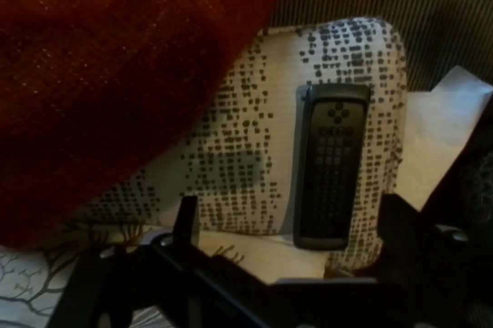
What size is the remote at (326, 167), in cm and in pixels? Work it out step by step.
Real span ≈ 15.9 cm
Edge pixels: (314, 249), (339, 83)
Span in the image = √((339 - 314)² + (249 - 83)²) = 168 px
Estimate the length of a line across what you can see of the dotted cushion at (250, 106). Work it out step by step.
Real span ≈ 20.7 cm
Edge pixels: (228, 231), (265, 30)
Span in the image = √((265 - 228)² + (231 - 30)²) = 204 px
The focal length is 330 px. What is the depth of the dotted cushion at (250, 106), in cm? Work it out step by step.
Distance = focal length × real span / span in the image = 330 × 20.7 / 204 = 33.5 cm
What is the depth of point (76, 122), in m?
0.238
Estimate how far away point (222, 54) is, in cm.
26.1
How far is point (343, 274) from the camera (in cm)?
38.4
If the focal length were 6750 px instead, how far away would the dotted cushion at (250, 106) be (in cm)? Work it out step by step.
Distance = focal length × real span / span in the image = 6750 × 20.7 / 204 = 684.9 cm
